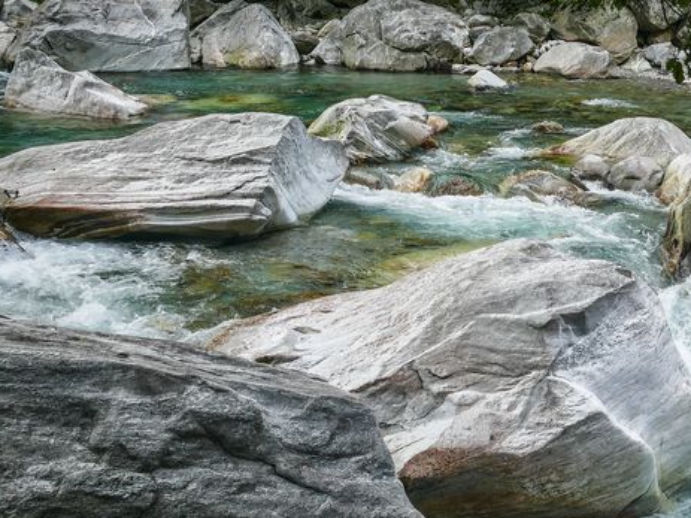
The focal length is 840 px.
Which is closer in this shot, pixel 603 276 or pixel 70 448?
pixel 70 448

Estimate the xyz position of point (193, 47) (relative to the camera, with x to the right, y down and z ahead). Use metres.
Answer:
(-3.70, -5.33, 22.21)

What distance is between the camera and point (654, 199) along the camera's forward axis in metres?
9.74

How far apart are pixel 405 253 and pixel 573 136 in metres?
6.17

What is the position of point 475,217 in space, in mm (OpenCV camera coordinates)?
(1434, -461, 9165)

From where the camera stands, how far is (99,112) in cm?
1389

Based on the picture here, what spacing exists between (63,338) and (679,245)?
5536 mm

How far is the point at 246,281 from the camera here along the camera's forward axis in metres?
7.31

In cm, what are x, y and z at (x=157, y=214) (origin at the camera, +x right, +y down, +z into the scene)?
(-165, -40, 803)

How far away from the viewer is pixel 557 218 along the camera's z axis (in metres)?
9.11

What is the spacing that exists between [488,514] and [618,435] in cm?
77

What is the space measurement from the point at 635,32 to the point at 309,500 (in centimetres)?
2170

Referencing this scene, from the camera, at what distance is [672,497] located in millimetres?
4474

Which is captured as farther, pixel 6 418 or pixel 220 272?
pixel 220 272

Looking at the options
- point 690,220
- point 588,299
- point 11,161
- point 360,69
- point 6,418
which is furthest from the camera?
point 360,69

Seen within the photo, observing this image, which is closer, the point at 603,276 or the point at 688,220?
the point at 603,276

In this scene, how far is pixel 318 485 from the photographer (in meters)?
3.01

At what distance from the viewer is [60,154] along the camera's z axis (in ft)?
29.0

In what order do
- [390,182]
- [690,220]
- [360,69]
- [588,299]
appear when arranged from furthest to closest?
[360,69] → [390,182] → [690,220] → [588,299]

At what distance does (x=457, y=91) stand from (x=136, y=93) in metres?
6.38

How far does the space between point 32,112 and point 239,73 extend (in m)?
6.92

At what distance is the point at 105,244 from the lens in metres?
8.05

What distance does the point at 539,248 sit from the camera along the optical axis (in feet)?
16.1
